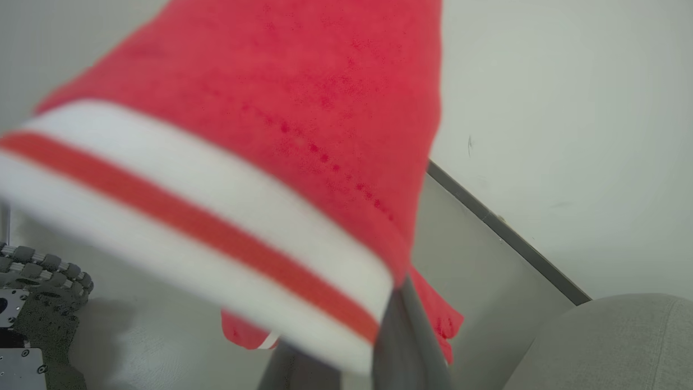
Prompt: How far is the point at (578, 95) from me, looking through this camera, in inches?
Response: 22.4 inches

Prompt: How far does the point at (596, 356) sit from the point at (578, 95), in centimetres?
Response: 49.6 centimetres

